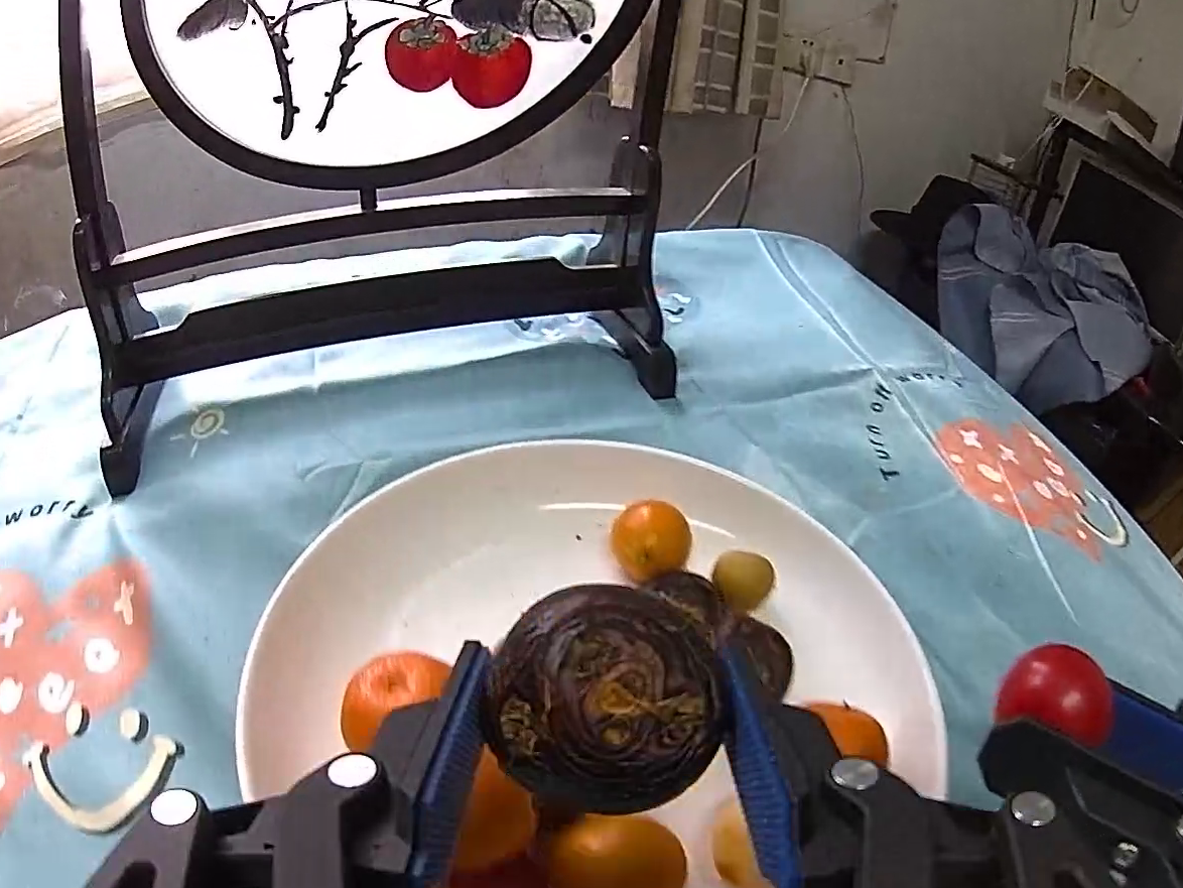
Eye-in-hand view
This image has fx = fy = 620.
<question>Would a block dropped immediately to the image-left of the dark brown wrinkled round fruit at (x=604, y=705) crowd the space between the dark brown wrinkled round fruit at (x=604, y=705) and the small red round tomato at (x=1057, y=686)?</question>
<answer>no</answer>
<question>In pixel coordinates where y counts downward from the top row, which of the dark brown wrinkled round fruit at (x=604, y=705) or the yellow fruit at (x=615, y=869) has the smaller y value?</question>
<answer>the dark brown wrinkled round fruit</answer>
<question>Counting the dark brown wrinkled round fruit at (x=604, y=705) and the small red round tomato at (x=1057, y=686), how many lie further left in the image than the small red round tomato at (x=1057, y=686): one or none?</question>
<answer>one</answer>
